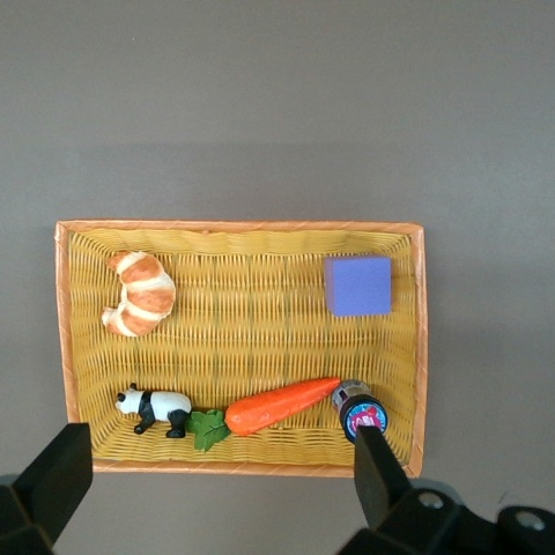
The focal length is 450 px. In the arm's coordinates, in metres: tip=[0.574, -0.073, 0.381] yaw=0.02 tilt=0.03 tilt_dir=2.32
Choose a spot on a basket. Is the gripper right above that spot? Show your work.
Basket: at (251, 328)
Spot straight below the gripper: (249, 313)
Error right in the picture ≈ 0.003 m
Error up in the picture ≈ -0.020 m
Picture right, in the arm's axes = (cos(yaw), sin(yaw)) = (cos(0.02), sin(0.02)) = (1.000, 0.020)
Picture up, in the arm's axes = (-sin(yaw), cos(yaw)) = (-0.020, 1.000)
Move = error right * picture right + error up * picture up = 0.003 * (1.000, 0.020) + (-0.020) * (-0.020, 1.000) = (0.003, -0.020) m
Goal = tip + move = (0.574, -0.073) + (0.003, -0.020) = (0.577, -0.093) m
Length of the move = sqrt(0.003^2 + (-0.020)^2) = 0.02022 m
Lined up (within 0.02 m)? 0.02022 >= 0.02, so no
